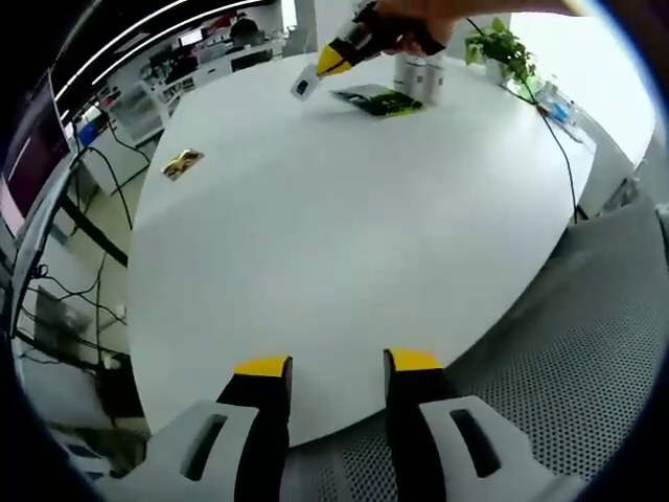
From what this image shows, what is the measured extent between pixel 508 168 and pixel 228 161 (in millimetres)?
392

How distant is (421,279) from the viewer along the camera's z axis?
0.522 feet

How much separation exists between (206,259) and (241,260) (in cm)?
3.8

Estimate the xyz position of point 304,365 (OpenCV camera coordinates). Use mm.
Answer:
(-22, 75, 131)

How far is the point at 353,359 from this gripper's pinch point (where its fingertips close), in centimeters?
2.5

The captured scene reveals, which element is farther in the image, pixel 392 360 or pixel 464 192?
pixel 464 192

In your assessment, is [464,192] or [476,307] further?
[464,192]

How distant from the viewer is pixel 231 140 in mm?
280

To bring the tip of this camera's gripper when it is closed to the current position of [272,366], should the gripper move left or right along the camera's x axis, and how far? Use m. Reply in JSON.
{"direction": "left", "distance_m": 0.027}

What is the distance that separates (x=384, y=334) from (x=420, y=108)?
37.3cm

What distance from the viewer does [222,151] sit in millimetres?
267

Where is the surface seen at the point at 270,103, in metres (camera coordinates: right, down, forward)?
(-0.135, -0.292, 0.353)

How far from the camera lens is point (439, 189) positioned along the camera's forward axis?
20.8 centimetres

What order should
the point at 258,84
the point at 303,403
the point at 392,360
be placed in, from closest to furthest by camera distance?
the point at 392,360, the point at 303,403, the point at 258,84

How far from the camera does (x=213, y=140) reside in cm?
29.0

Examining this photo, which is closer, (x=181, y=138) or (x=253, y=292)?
(x=253, y=292)

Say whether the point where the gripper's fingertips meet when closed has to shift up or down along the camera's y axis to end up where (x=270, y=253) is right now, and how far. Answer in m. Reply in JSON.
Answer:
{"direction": "up", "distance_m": 0.048}

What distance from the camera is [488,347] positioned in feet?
0.417

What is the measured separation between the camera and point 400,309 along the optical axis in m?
0.149

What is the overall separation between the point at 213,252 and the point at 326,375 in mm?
141

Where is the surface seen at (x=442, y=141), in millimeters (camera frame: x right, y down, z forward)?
(146, -153, 260)

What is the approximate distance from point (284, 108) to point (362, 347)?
389 mm

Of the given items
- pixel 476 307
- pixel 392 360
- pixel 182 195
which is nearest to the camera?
pixel 392 360

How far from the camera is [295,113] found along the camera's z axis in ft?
1.026

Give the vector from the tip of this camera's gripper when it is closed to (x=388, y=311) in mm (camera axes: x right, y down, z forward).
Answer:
(37, -8, 24)

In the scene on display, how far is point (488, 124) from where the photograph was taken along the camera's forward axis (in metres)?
0.311
